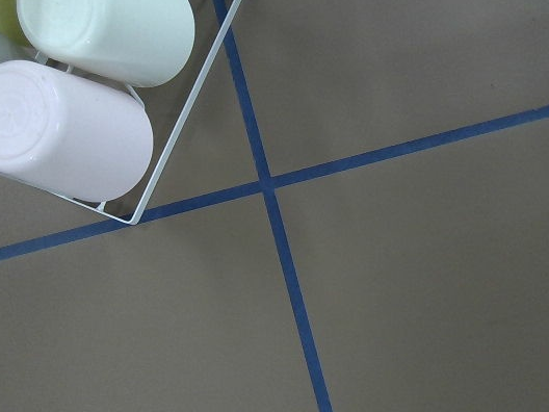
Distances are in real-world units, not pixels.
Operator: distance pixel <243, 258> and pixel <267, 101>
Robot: 132 millimeters.
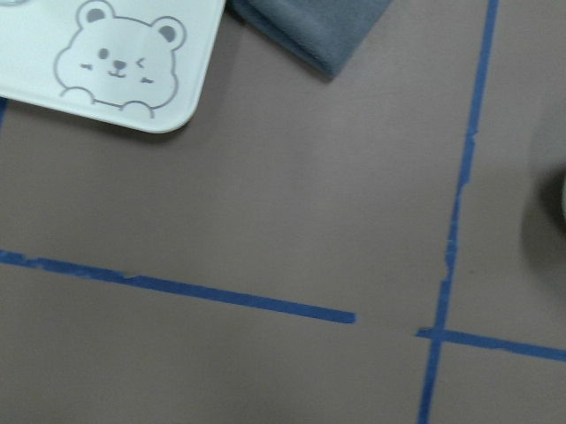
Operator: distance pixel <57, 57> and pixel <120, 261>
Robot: 179 millimeters.
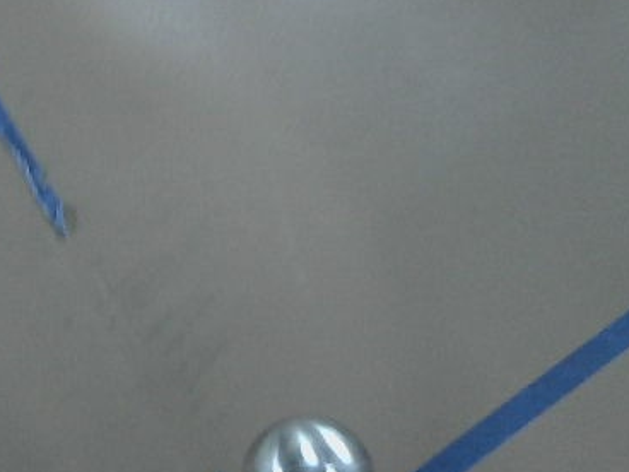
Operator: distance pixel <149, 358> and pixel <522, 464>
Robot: 136 millimeters.
